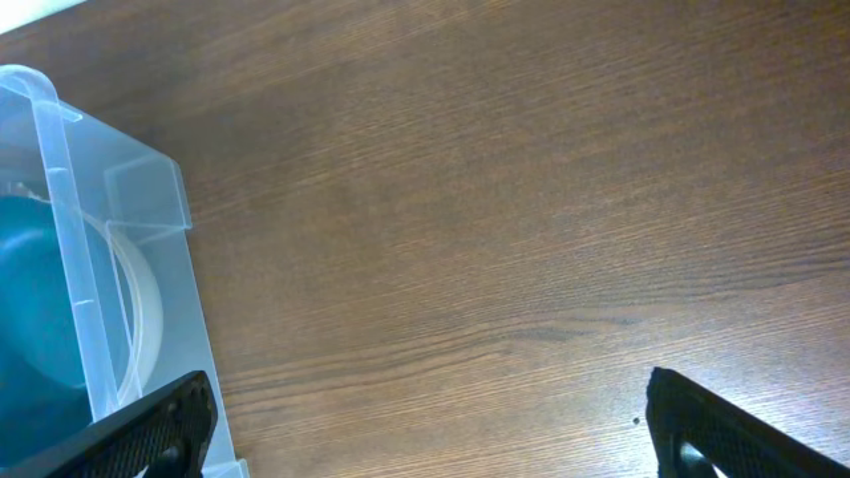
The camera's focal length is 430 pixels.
> From the tips of the fingers, how far forward along the approach axis is the blue bowl @ 27,306?
1. 50.7 cm 2. 23.9 cm
2.
> Is the tool tip left of the blue bowl @ 27,306?
1. Yes 2. No
2.
